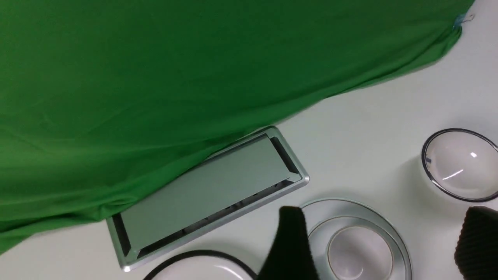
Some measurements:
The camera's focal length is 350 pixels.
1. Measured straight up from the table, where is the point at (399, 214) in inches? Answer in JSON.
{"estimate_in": 0.0}
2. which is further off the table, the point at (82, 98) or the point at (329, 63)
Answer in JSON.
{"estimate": "point at (82, 98)"}
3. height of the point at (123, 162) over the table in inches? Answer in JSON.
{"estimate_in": 2.4}
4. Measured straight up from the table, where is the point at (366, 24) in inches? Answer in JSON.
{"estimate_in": 5.1}
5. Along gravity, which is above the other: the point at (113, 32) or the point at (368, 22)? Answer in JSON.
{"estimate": "point at (113, 32)"}
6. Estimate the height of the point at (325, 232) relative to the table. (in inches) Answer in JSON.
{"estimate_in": 1.8}
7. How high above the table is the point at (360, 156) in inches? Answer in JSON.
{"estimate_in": 0.0}
